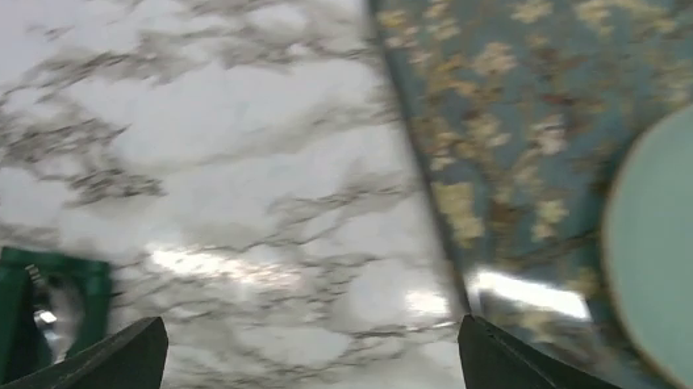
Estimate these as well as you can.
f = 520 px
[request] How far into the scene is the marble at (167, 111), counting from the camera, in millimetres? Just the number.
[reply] 364
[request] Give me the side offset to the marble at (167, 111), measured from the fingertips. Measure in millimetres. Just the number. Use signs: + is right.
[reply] -108
